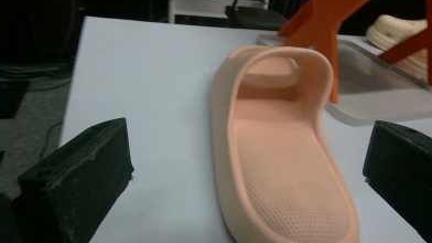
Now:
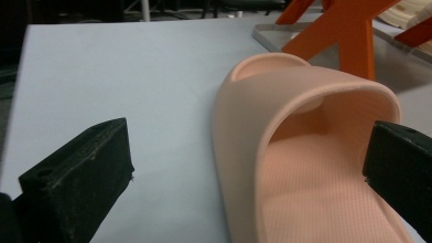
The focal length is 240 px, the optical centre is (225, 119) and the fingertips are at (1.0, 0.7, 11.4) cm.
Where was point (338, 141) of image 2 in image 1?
[302, 105]
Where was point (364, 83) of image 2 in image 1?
[306, 50]
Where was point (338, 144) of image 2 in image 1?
[300, 105]
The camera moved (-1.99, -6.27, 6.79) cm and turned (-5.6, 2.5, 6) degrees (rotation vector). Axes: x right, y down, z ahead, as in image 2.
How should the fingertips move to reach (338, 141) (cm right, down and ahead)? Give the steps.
Same point in image 1: (302, 105)
Lens distortion: small
With the camera's turn undone = (302, 105) rotated by (5.6, -2.5, -6) degrees = (288, 74)
Disparity in y = 74 - 141 = -67 px
Pixels from centre = 74 - 119 = -45 px
Depth = (focal length · move down - pixels from centre · move ahead) / disparity = (240 · (-6.27) - (-45) · 6.79) / (-67) = (-1504.8 - (-305.55)) / (-67) = -1199.25 / (-67) = 17.9 cm
Right of the camera = (x - centre x) · depth / focal length = (338 - 225) · 17.9 / 240 = 8.4 cm
Down from the camera = (y - centre y) · depth / focal length = (141 - 119) · 17.9 / 240 = 1.6 cm
Offset = (right, down, depth) - fingertips = (8.4, 1.6, 17.9) - (1.0, 0.7, 11.4) = (7.4, 0.9, 6.5) cm
Between the fingers? no
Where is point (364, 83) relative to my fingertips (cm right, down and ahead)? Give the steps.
Same point in image 1: (306, 50)
Lens distortion: small
With the camera's turn undone = (306, 50) rotated by (5.6, -2.5, -6) degrees = (288, 17)
Disparity in x = 288 - 364 = -76 px
Pixels from centre = 288 - 225 = 63 px
Depth = (focal length · move right - pixels from centre · move ahead) / disparity = (240 · (-1.99) - 63 · 6.79) / (-76) = (-477.6 - 427.77) / (-76) = -905.37 / (-76) = 11.9 cm
Right of the camera = (x - centre x) · depth / focal length = (364 - 225) · 11.9 / 240 = 6.9 cm
Down from the camera = (y - centre y) · depth / focal length = (83 - 119) · 11.9 / 240 = -1.8 cm
Offset = (right, down, depth) - fingertips = (6.9, -1.8, 11.9) - (1.0, 0.7, 11.4) = (5.9, -2.5, 0.5) cm
Between the fingers? no
